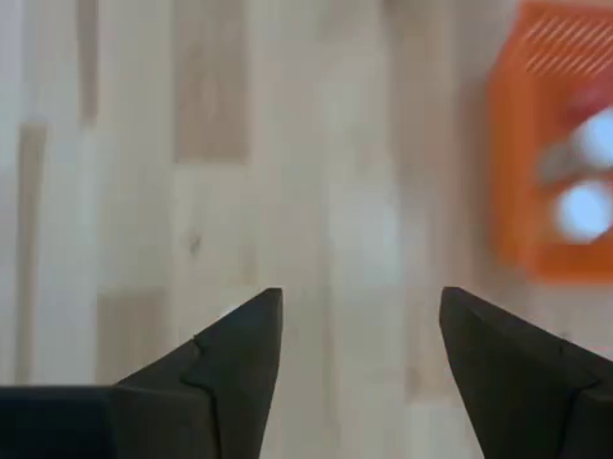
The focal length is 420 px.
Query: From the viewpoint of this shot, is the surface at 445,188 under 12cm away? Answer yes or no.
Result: No.
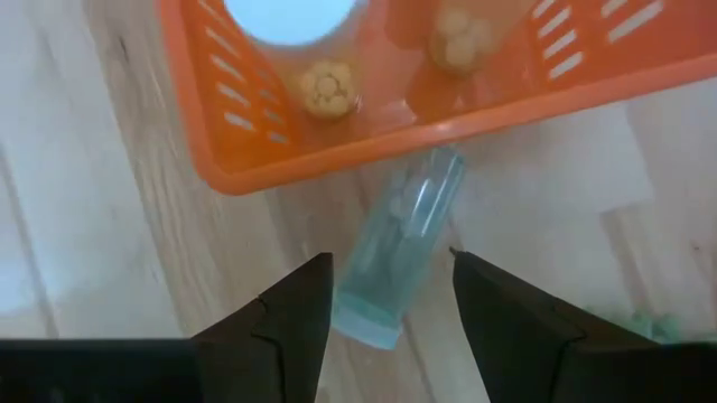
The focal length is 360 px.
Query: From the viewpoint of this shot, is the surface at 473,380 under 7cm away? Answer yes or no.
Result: No.
